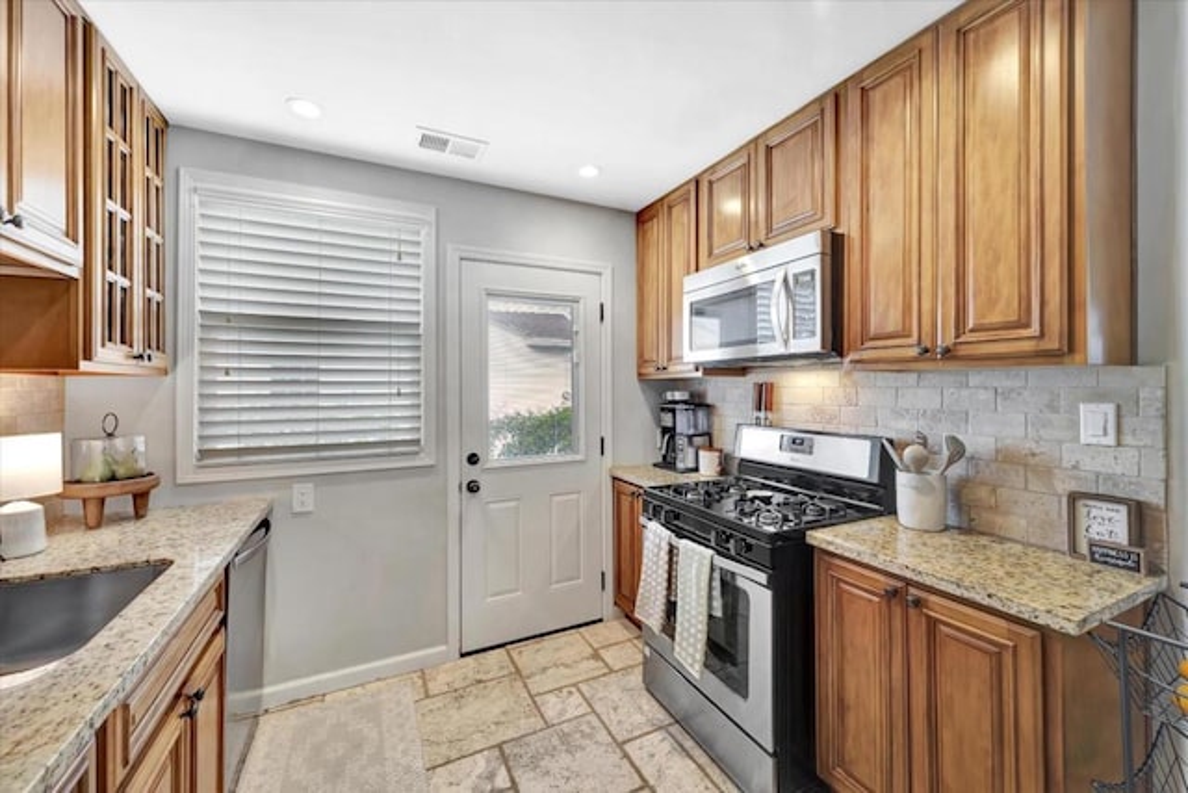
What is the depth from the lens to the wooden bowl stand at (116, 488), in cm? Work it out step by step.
Edge pixels: (59, 494), (160, 483)
Physical size across the line of sight ≈ 34.9 cm
Size in pixels = √((160 − 59)² + (494 − 483)²) = 102 px
Focal length ≈ 510 px
Distance from the camera = focal length × physical size / size in pixels = 510 × 34.9 / 102 = 174.5 cm
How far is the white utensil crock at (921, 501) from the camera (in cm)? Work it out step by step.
Edge pixels: (921, 473), (921, 531)
Physical size across the line of sight ≈ 19.8 cm
Size in pixels = 531 − 473 = 58 px
Distance from the camera = focal length × physical size / size in pixels = 510 × 19.8 / 58 = 174.1 cm
